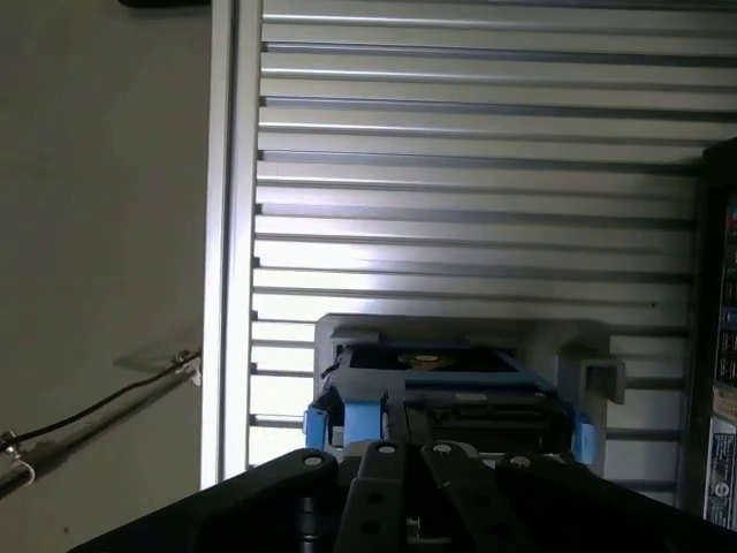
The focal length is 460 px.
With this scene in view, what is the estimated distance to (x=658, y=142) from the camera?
33.7 cm

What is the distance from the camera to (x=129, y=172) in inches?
45.03

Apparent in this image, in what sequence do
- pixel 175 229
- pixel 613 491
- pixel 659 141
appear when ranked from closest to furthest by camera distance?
1. pixel 613 491
2. pixel 659 141
3. pixel 175 229

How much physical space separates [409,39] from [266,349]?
25.6 cm

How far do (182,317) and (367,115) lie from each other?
0.947 metres

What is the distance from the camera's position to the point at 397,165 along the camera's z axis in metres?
0.341

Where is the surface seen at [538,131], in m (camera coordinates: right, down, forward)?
(0.127, -0.113, 0.339)

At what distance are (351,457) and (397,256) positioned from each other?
0.761ft

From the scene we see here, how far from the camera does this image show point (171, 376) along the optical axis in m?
1.138

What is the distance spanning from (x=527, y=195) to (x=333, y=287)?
160 mm

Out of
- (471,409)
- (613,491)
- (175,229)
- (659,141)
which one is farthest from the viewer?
(175,229)

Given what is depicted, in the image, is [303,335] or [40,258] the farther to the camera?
[40,258]

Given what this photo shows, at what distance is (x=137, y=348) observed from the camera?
1.144 m

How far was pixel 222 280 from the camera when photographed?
341 millimetres

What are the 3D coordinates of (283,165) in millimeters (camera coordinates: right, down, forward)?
(-63, -88, 343)

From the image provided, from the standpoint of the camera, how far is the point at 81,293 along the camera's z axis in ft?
3.766

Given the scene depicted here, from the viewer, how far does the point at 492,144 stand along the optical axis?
0.339 m

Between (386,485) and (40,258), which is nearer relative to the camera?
(386,485)

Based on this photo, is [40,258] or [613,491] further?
[40,258]

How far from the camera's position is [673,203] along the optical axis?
337 mm

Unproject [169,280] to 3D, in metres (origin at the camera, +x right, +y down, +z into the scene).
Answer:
(-0.497, -0.006, 1.140)

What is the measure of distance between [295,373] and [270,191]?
13.8 centimetres

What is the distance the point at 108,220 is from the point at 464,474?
1260 mm
